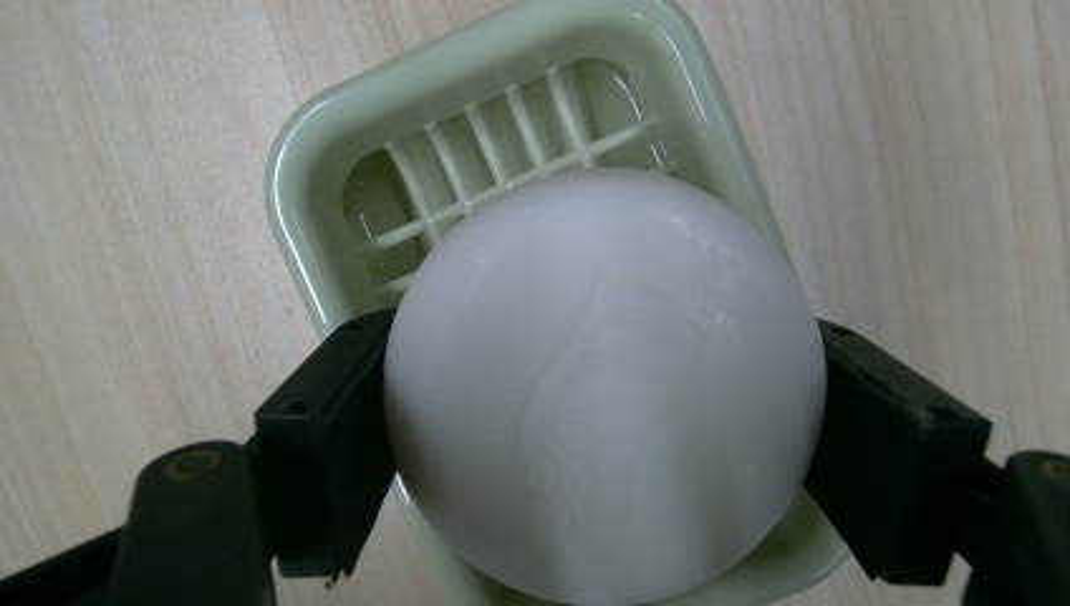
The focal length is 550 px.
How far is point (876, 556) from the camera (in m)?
0.070
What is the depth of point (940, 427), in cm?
6.3
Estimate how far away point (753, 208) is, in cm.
9.7
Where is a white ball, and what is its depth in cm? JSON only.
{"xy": [606, 354], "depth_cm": 6.8}
